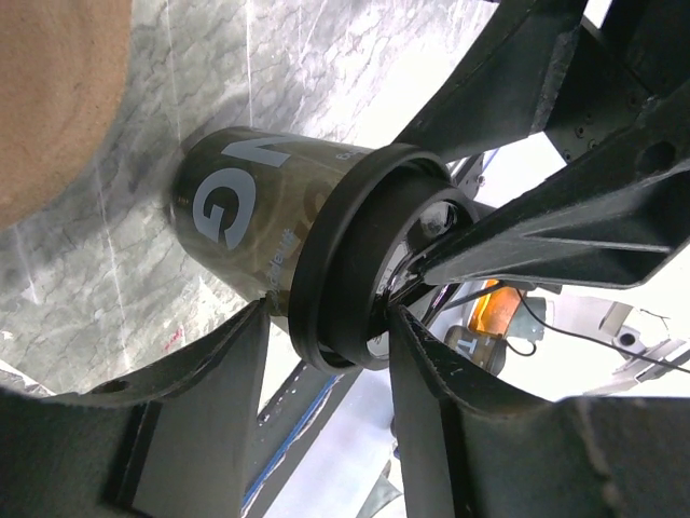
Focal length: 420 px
Between the spot at (17, 375) and the spot at (340, 38), what's closest to the camera?
spot at (17, 375)
The spot at (245, 191) vs the spot at (69, 453), which is nearer the lens?
spot at (69, 453)
Which one is closer to the lens, the spot at (543, 66) or the spot at (354, 133), in this image?
spot at (543, 66)
dist the spot at (69, 453) to the spot at (340, 38), in mm?
237
